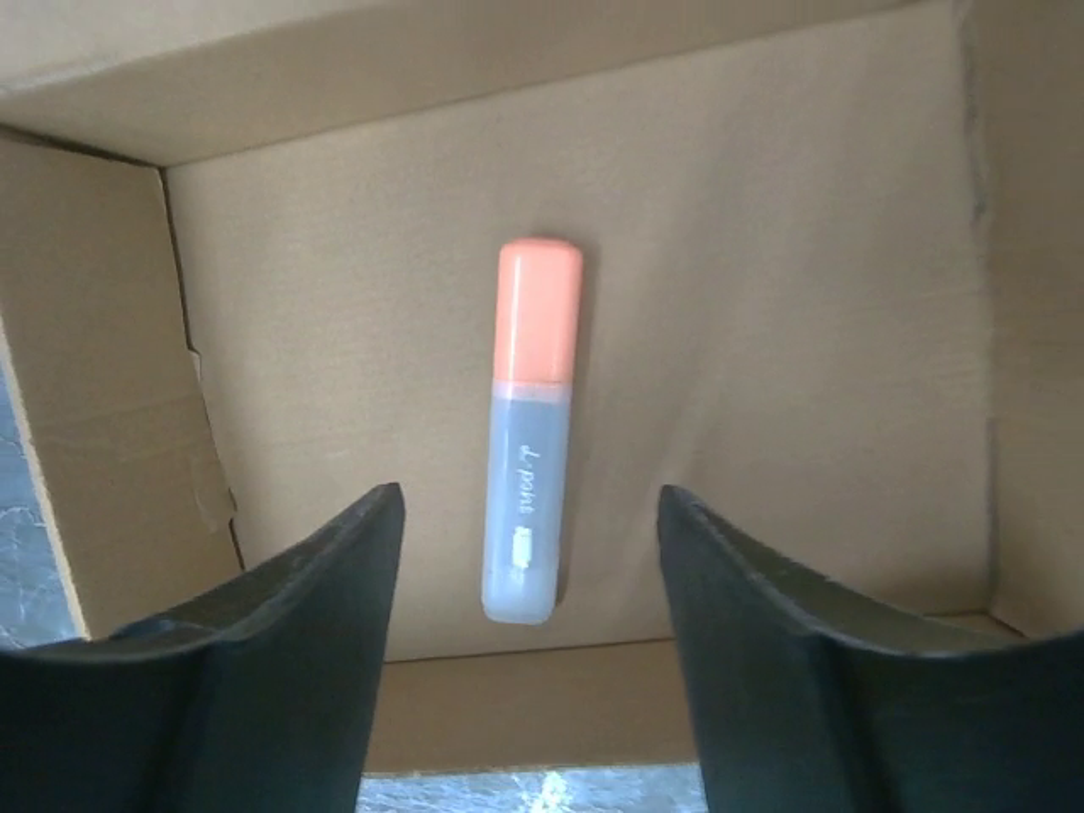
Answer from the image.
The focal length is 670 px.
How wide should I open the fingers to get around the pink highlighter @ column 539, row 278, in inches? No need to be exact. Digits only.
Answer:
1
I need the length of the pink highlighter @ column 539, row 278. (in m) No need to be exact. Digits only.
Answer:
0.12
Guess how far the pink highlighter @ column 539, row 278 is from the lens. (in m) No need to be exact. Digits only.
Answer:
0.19
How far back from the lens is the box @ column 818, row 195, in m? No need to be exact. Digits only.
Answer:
0.19
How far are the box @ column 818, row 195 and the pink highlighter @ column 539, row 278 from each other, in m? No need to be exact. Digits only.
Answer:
0.09
